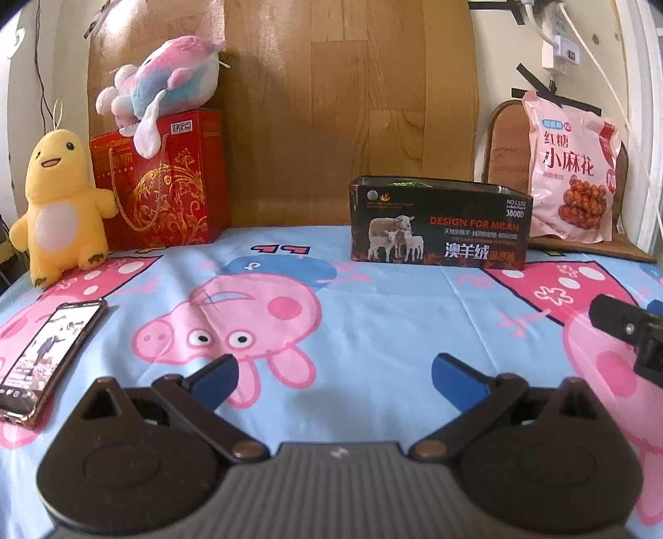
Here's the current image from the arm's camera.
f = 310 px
i need the depth for point (x=402, y=403)
(Unit: metres)
0.156
From the camera's point of view, is point (x=150, y=475) or point (x=157, y=74) farther away?
point (x=157, y=74)
What's the camera's distance to point (x=441, y=230)? (Unit: metres)
0.296
What is the distance between point (x=419, y=50) and point (x=150, y=475), measured point to point? (Unit: metres)
0.523
Quick one: depth of point (x=223, y=275)? (Unit: metres)
0.298
